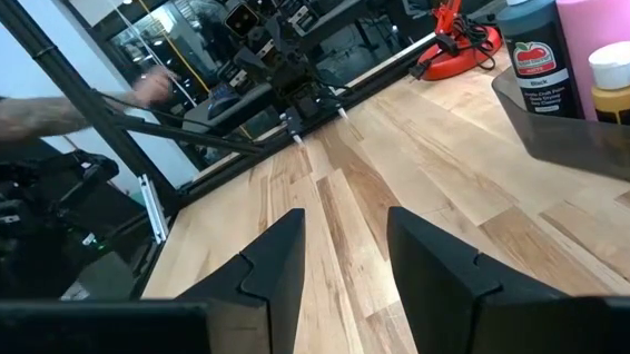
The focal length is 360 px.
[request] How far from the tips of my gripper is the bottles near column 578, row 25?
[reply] Approximately 26.4 cm.
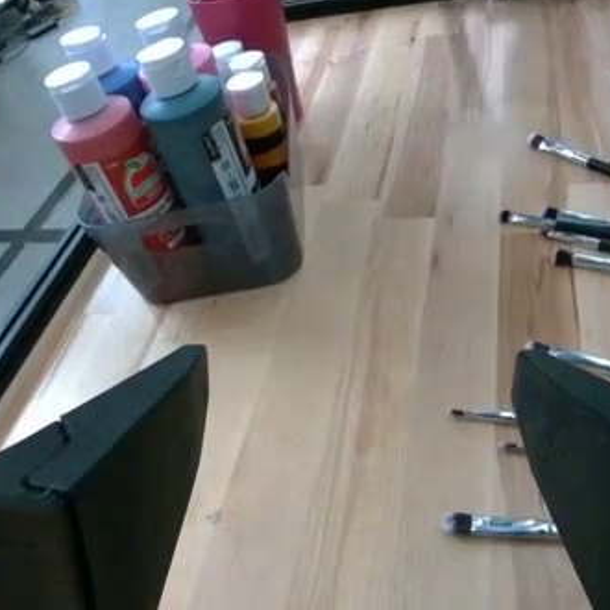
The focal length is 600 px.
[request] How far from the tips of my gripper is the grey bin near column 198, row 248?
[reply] Approximately 29.3 cm.
